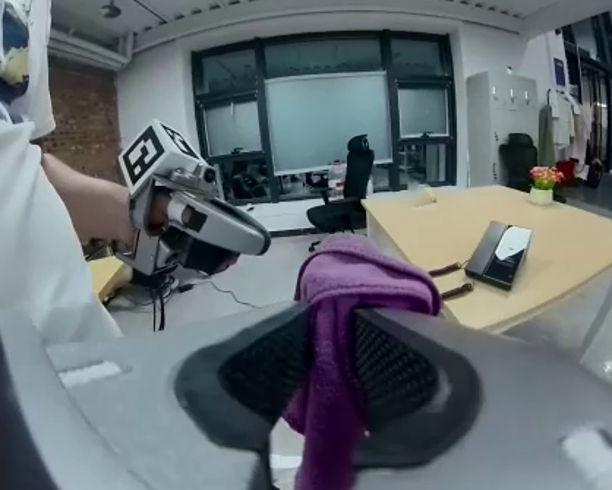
pixel (475, 122) z-depth (m)	1.88
depth diff pixel (459, 149) - the phone seen at (501, 253) (m)	1.91
closer one (pixel (470, 280), pixel (472, 53))	pixel (470, 280)
range to pixel (338, 15) (m)	1.62
